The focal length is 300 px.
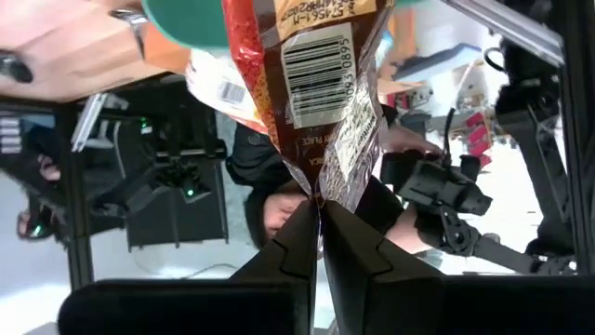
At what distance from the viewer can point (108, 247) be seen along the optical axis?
3519 millimetres

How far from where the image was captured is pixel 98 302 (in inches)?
1.41

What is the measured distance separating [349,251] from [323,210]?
2.5 centimetres

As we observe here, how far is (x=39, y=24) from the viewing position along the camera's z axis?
13.19 inches

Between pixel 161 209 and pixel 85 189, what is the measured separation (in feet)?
8.899

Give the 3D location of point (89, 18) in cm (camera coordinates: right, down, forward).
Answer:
(-22.9, -16.2, 33.2)

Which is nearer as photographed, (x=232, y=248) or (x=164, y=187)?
(x=164, y=187)

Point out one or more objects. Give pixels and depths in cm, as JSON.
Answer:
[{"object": "food packet", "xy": [316, 103], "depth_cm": 10.1}]

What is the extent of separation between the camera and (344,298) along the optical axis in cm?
8.4

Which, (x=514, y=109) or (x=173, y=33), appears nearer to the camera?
(x=173, y=33)

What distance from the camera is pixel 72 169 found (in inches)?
25.61

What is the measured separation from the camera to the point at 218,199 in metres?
3.162

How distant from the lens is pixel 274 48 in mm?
96

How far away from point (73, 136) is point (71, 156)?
4.5 cm

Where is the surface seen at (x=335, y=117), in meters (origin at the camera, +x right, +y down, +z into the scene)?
(0.013, -0.016, 0.102)

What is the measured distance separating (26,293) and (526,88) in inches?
133.66

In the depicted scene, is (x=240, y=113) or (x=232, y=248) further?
(x=232, y=248)

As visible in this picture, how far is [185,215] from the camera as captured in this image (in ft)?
10.496
